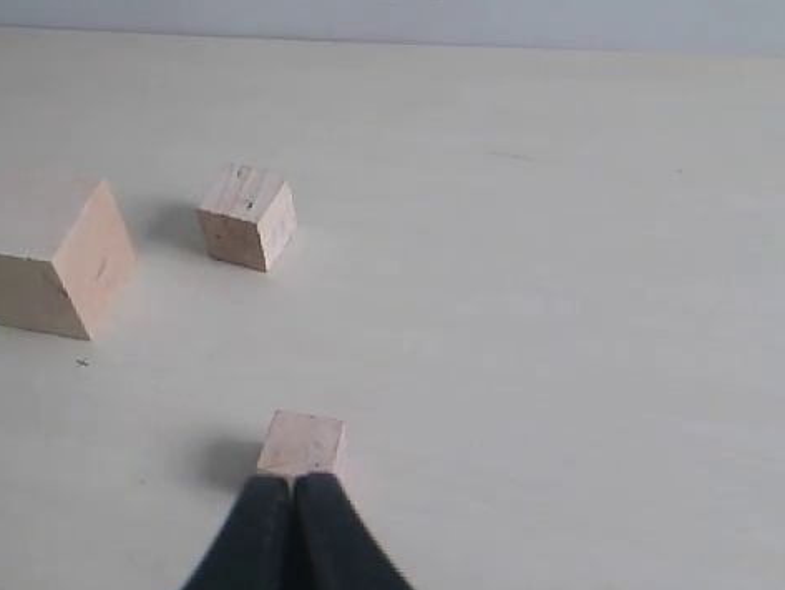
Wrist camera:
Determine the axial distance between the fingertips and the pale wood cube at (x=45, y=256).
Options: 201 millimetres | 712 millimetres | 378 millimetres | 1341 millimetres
378 millimetres
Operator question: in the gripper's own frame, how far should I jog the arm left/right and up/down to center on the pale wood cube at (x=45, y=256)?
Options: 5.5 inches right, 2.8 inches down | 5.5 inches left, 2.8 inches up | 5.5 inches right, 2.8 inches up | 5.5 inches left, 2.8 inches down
5.5 inches left, 2.8 inches down
